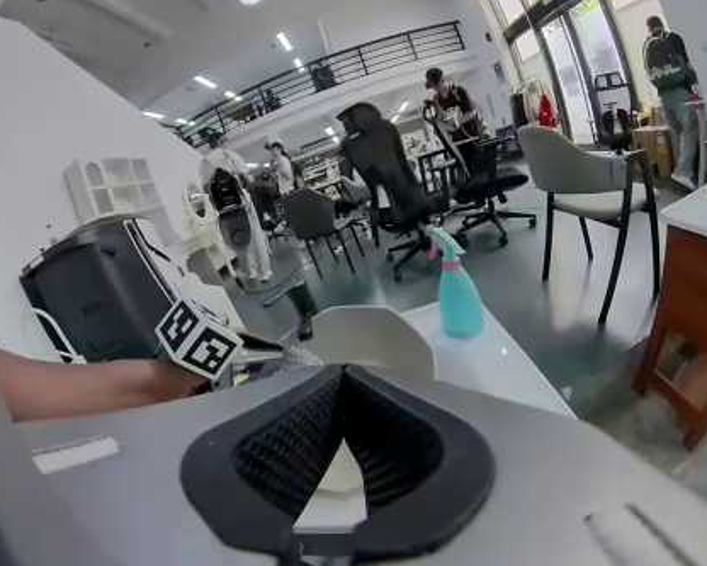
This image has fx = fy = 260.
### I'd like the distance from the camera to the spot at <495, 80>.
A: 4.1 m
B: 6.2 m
A

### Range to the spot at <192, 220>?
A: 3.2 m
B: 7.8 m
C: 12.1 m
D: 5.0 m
A

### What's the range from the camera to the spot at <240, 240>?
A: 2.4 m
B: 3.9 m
A

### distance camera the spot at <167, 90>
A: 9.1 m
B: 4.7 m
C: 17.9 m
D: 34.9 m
B

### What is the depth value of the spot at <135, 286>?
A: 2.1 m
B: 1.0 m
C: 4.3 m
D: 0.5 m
B

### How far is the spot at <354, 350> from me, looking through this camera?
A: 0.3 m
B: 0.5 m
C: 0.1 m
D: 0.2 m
B

